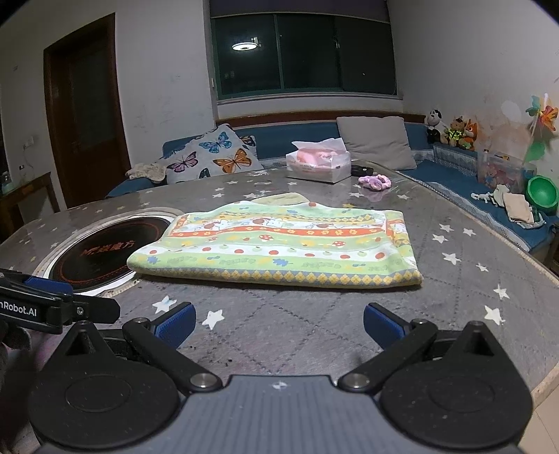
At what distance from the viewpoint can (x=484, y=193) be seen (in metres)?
1.21

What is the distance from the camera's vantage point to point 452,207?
1.209ft

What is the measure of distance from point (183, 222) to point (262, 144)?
166.8 cm

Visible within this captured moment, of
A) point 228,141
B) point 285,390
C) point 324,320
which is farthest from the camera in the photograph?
point 228,141

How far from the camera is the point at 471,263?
234 mm

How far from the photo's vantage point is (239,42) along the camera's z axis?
2.08m

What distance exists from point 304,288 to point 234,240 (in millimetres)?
93

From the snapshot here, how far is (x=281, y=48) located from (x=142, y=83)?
1481 millimetres

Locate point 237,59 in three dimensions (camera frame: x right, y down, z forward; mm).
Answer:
(-434, -1878, 2176)

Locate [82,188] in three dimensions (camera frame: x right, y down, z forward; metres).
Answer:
(-1.964, -0.522, 1.999)

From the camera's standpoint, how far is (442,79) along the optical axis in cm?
170.0

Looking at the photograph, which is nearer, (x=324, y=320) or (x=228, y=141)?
(x=324, y=320)

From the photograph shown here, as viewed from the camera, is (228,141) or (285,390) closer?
(285,390)

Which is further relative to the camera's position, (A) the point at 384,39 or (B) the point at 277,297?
(A) the point at 384,39

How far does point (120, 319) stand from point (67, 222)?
50.3cm

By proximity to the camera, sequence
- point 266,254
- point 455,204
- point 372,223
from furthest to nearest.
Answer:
point 455,204
point 372,223
point 266,254

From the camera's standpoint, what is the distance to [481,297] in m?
0.19

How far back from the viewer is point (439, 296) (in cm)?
20.1

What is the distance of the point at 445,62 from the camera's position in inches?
61.52

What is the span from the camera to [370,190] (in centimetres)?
46.3

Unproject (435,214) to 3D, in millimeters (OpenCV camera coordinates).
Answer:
(242, -42, 351)

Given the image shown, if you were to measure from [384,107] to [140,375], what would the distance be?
10.157 ft

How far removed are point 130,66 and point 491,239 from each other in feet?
7.91
